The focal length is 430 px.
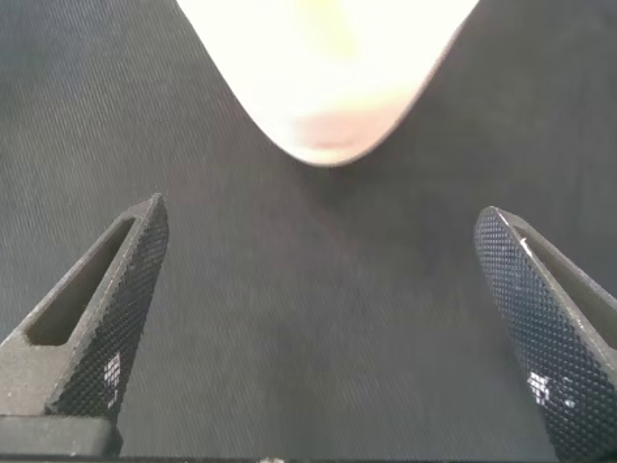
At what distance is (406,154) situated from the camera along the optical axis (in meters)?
0.199

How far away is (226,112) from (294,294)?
9.4 centimetres

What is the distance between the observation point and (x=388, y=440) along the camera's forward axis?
0.575 feet

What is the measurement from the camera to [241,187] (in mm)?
199

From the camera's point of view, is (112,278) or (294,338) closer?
(112,278)

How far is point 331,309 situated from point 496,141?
108 mm

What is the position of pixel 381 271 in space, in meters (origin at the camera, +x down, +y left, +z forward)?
(0.018, -0.032, 0.189)

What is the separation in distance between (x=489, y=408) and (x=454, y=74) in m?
0.151

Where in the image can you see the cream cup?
(326, 61)

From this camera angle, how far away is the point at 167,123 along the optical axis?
20.7cm

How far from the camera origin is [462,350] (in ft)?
0.594

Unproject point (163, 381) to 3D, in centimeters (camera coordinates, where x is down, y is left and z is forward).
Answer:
(6.6, 6.4, 18.3)

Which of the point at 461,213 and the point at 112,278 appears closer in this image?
the point at 112,278

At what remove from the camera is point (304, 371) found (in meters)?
0.182

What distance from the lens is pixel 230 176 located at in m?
0.200

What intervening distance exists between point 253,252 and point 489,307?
10.6 cm

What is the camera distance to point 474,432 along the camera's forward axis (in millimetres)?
175

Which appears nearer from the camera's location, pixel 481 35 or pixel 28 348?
pixel 28 348
